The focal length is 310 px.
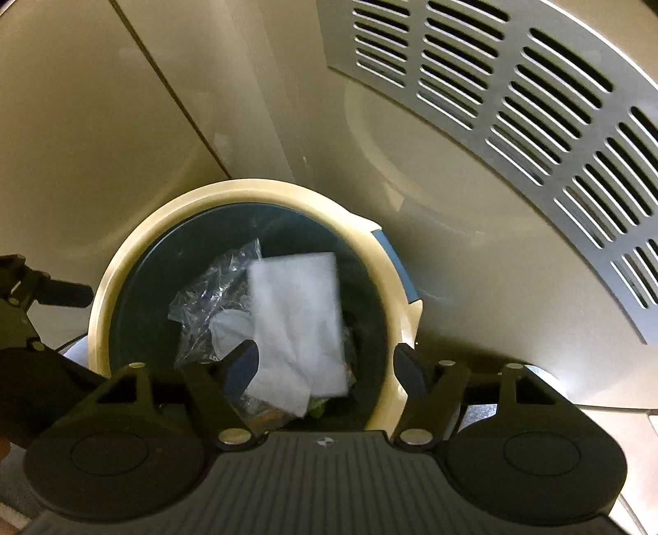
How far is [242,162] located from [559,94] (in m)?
0.279

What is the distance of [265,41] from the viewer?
19.5 centimetres

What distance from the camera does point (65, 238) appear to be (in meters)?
0.180

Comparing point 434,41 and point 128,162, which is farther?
point 128,162

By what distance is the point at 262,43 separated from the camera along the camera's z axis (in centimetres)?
19.4

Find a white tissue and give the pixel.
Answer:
[300,312]

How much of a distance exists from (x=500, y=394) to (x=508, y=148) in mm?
122

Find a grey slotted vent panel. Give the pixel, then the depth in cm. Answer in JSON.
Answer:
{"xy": [514, 90], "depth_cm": 9.9}

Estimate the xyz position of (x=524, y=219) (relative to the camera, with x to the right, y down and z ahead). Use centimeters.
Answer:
(11.7, -3.4, 15.3)

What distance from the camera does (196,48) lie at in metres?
0.160

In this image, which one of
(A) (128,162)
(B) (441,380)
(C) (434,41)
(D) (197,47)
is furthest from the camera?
(A) (128,162)

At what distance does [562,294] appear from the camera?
0.161 meters

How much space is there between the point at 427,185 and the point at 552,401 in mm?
180

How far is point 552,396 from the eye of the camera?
65 millimetres

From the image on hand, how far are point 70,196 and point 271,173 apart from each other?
220 millimetres

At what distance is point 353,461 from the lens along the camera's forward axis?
50 millimetres

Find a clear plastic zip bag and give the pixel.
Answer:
[205,300]

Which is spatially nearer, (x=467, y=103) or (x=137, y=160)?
(x=467, y=103)

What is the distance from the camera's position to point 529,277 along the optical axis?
182 mm

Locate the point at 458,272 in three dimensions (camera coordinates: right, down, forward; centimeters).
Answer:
(11.6, -0.4, 25.6)
